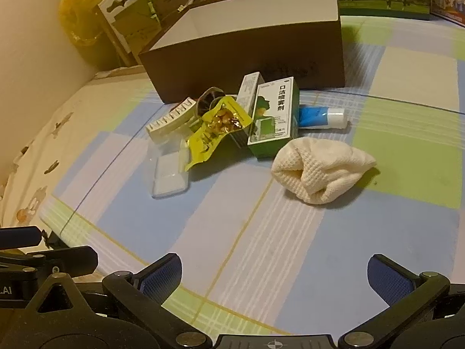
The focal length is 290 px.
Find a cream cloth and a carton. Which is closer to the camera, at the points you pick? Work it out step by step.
Cream cloth: at (318, 170), depth ≈ 28.4 cm
Carton: at (276, 105), depth ≈ 36.8 cm
Compare the depths: 28.4 < 36.8
Closer: cream cloth
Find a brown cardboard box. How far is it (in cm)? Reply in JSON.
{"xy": [280, 32], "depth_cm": 36.8}
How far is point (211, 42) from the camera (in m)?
0.394
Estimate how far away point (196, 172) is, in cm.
38.2
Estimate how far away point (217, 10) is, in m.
0.563
